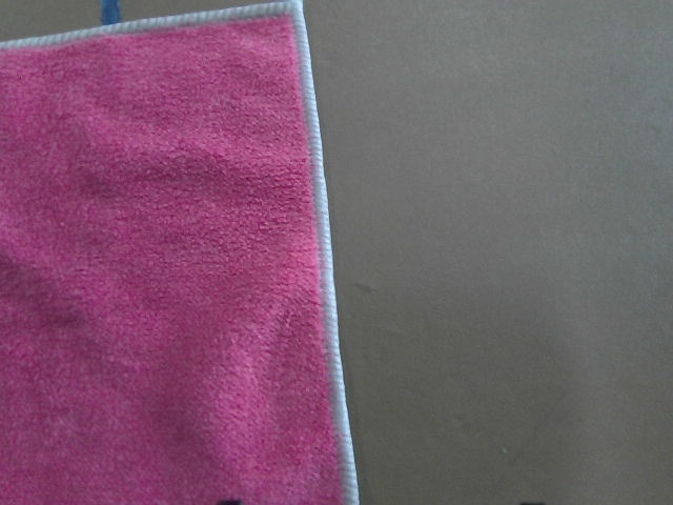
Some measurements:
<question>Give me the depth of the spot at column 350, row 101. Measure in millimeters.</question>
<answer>about 215 mm</answer>
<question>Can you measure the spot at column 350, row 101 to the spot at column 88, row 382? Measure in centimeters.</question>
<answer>about 16.1 cm</answer>
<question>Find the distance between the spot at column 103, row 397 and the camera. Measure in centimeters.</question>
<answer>about 19.6 cm</answer>
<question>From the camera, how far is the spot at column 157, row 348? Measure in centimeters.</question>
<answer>about 19.8 cm</answer>
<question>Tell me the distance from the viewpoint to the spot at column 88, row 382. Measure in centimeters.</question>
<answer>about 19.8 cm</answer>
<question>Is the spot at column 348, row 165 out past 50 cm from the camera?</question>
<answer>no</answer>
